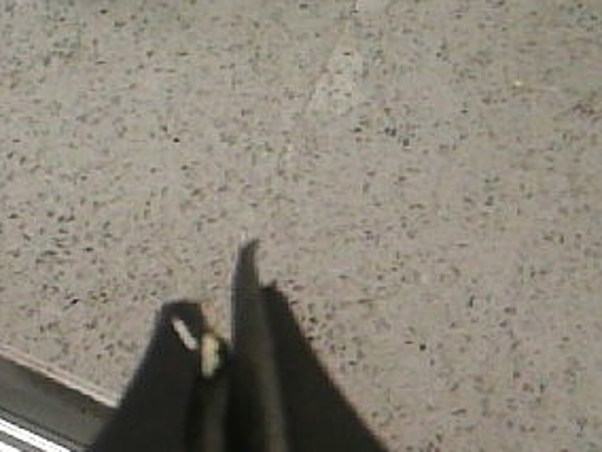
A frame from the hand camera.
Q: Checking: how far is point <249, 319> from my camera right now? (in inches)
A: 4.3 inches, roughly.
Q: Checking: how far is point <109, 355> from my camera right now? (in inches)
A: 11.8 inches, roughly.
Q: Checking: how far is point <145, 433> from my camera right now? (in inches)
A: 3.4 inches, roughly.
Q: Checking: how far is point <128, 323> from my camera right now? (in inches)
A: 12.0 inches, roughly.
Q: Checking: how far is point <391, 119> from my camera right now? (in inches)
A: 13.1 inches, roughly.
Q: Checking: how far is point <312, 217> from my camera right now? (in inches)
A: 12.6 inches, roughly.
